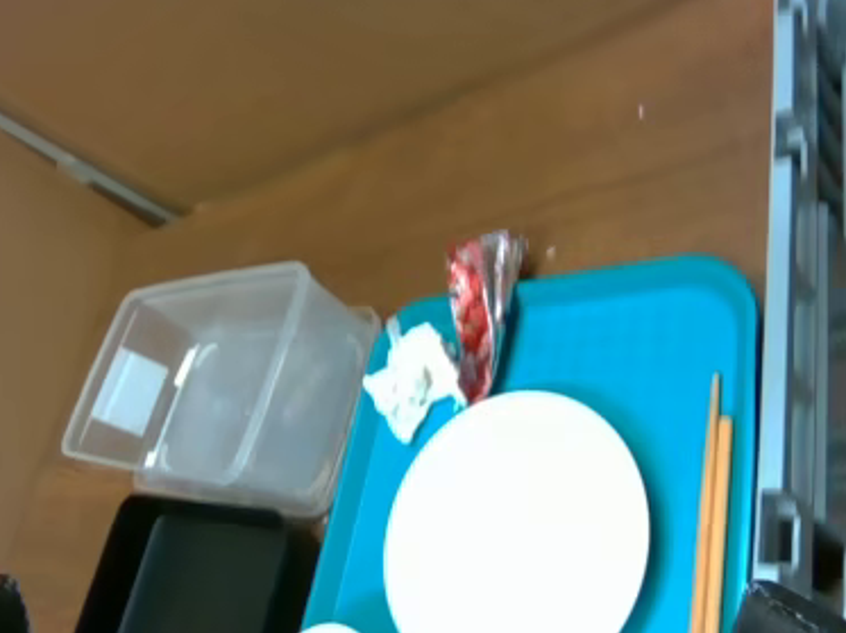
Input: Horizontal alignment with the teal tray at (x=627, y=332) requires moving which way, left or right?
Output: Confirmed: right.
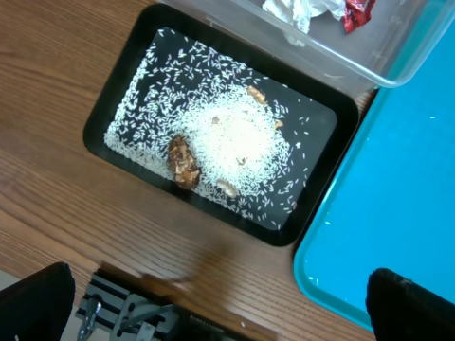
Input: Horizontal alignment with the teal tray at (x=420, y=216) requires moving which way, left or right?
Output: Confirmed: right.
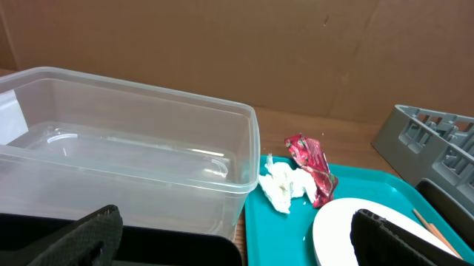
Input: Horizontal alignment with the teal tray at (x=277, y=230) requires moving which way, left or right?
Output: Confirmed: right.
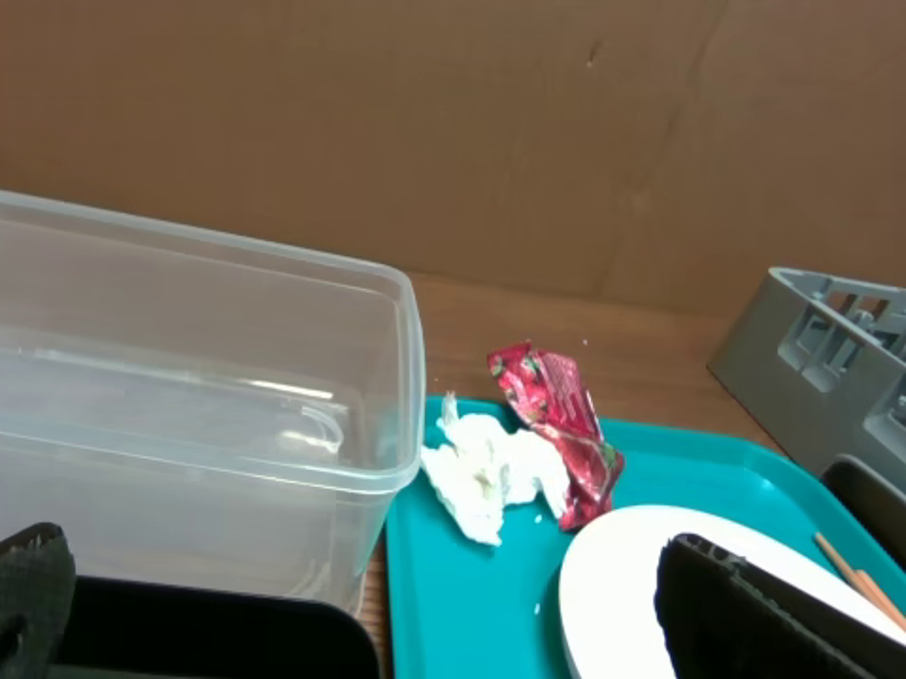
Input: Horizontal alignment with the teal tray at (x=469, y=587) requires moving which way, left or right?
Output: Confirmed: right.
